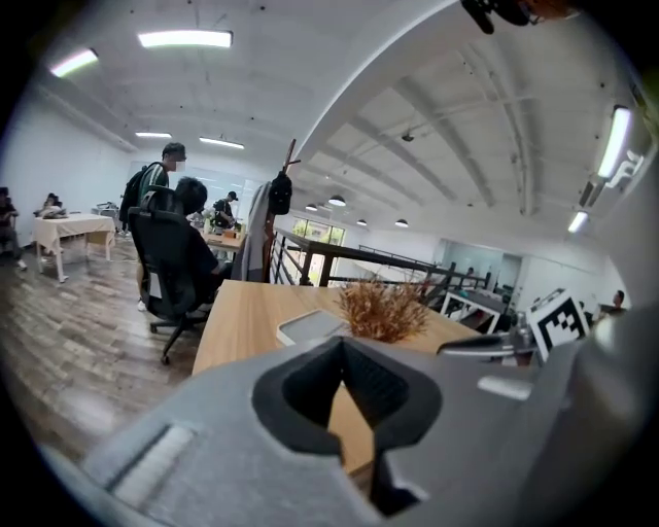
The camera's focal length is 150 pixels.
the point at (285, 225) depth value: 6.4 m.
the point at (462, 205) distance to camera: 4.7 m.
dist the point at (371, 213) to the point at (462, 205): 3.8 m.
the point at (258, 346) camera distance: 0.3 m.
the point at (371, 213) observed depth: 6.7 m.
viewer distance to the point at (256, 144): 3.6 m.
